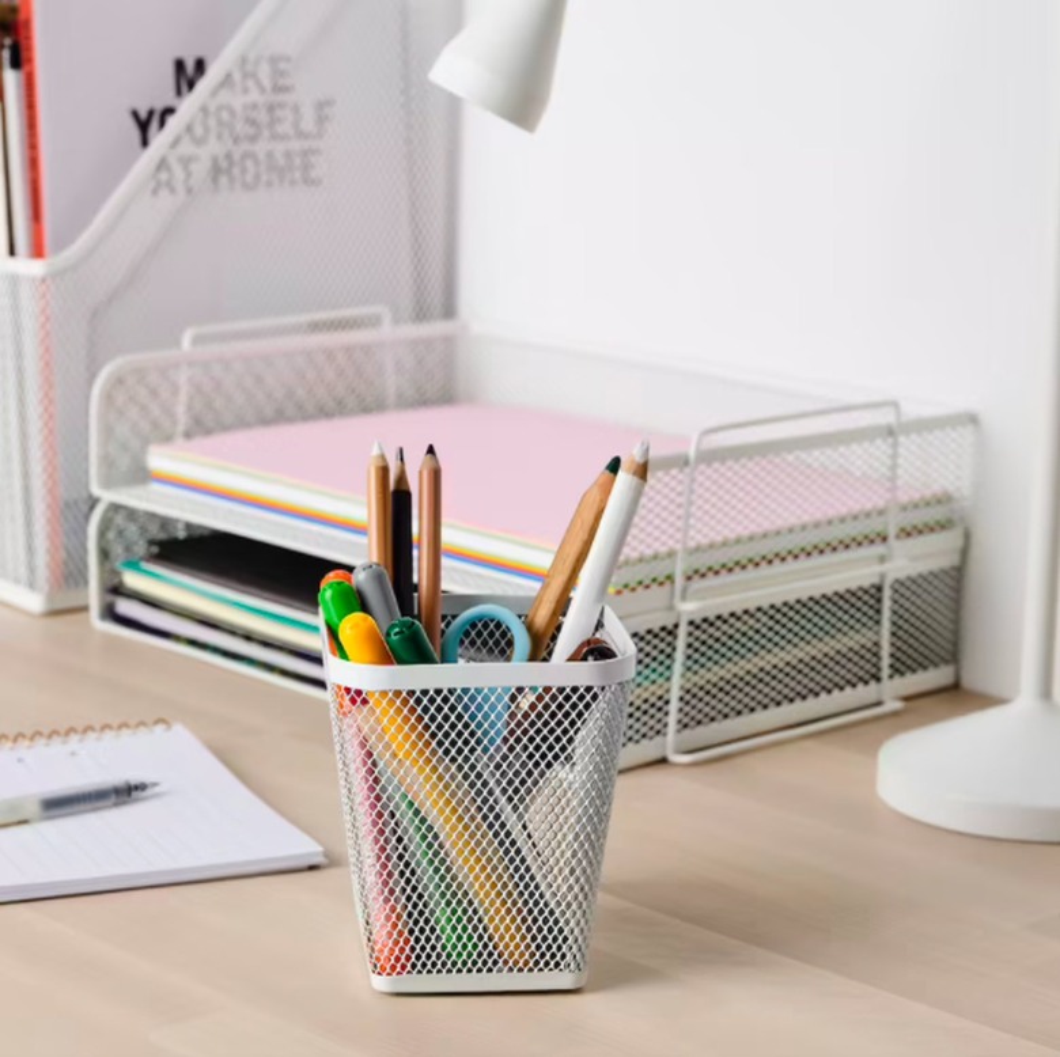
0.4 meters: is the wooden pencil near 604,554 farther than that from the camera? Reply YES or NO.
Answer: YES
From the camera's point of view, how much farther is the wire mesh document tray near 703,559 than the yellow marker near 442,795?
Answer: 0.276 meters
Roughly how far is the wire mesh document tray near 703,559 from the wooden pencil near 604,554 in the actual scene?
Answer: 0.255 meters
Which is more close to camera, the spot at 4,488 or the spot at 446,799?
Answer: the spot at 446,799
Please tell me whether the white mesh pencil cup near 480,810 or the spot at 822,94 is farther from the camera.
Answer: the spot at 822,94
